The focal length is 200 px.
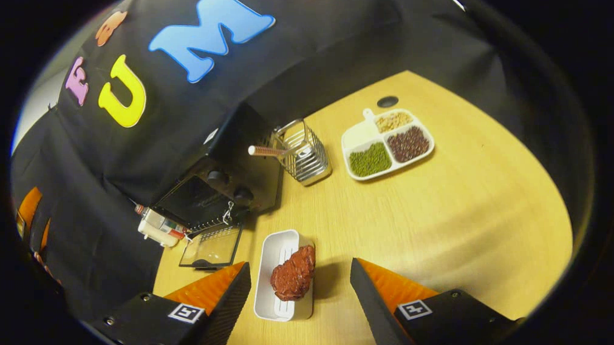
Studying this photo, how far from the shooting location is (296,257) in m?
0.20

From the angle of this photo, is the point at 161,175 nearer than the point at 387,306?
No

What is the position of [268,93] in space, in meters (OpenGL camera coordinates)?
(-0.114, 0.274, -0.534)

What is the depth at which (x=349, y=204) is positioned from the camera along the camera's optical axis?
0.962 feet

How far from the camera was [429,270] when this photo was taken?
15.9 centimetres

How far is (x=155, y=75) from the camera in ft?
1.41

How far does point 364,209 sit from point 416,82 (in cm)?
41.1

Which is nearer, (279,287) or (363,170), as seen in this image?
(279,287)

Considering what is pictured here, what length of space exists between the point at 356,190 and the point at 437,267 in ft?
0.60

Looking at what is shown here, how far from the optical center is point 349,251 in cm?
23.7

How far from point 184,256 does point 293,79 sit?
65.5cm

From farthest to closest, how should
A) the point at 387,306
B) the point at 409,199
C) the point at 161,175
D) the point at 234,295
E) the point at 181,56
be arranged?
the point at 161,175
the point at 181,56
the point at 409,199
the point at 234,295
the point at 387,306

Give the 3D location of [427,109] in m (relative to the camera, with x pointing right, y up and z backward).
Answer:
(0.243, 0.147, -0.319)

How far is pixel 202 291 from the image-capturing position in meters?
0.08

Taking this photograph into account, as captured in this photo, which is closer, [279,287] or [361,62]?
[279,287]

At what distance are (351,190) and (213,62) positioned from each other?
1.852 ft

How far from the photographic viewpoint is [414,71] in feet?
1.48

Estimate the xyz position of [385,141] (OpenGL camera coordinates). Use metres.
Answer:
(0.135, 0.061, -0.312)

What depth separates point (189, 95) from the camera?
0.52 m

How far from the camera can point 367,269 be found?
0.12 meters

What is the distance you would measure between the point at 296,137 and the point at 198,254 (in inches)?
17.86

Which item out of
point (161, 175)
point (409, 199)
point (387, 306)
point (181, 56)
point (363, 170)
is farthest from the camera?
point (161, 175)

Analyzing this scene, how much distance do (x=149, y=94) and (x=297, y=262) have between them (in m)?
0.77
